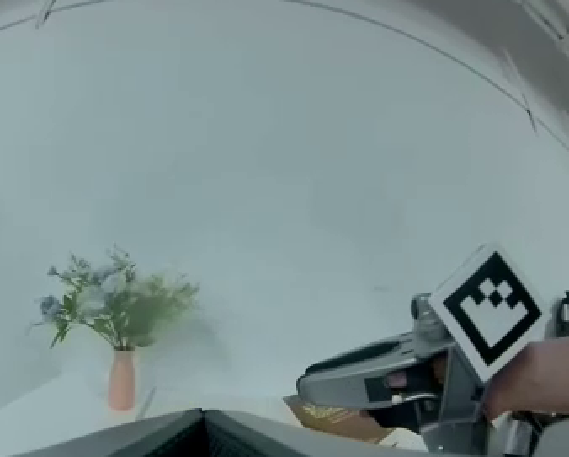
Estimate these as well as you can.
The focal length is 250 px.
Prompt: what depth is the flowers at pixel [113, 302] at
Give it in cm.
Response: 34

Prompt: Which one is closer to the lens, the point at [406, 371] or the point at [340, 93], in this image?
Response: point at [406, 371]

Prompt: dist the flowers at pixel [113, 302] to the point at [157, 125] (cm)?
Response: 53

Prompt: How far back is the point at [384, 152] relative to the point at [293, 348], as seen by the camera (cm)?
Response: 23

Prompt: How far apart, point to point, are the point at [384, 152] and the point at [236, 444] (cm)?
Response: 91

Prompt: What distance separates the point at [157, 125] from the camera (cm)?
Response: 66

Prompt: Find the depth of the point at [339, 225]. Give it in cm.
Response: 73

